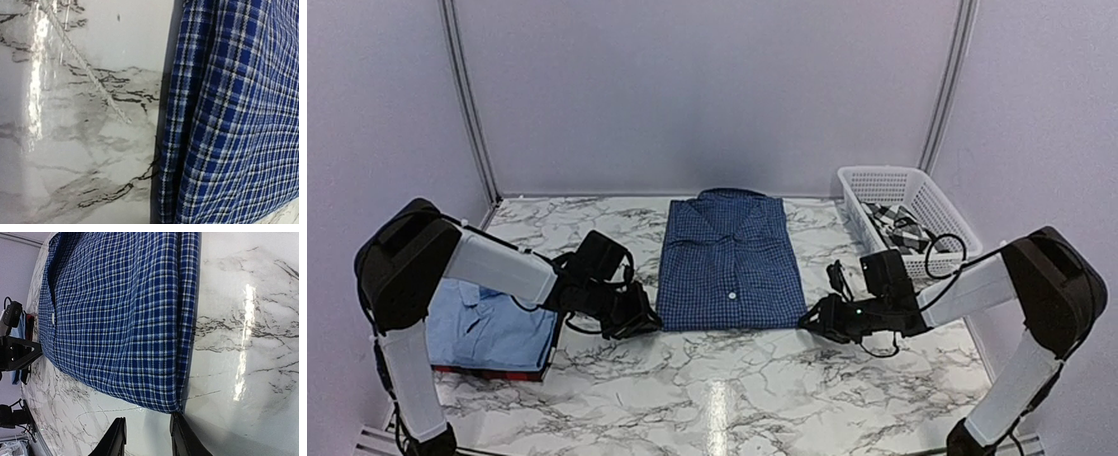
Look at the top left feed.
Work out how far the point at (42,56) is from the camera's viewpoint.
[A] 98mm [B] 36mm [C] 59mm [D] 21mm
C

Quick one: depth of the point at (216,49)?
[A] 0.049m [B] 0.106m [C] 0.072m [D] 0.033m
C

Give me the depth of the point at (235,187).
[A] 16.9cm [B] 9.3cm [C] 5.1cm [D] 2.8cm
B

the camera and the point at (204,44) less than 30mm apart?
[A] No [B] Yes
A

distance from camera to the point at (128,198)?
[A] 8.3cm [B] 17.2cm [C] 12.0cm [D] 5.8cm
A

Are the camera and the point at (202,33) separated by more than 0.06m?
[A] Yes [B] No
A

